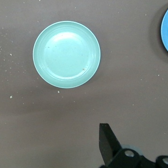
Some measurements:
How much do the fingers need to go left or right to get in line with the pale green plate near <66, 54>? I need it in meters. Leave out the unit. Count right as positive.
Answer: 0.035
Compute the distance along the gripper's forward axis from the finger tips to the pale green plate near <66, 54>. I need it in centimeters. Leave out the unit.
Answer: 38.4
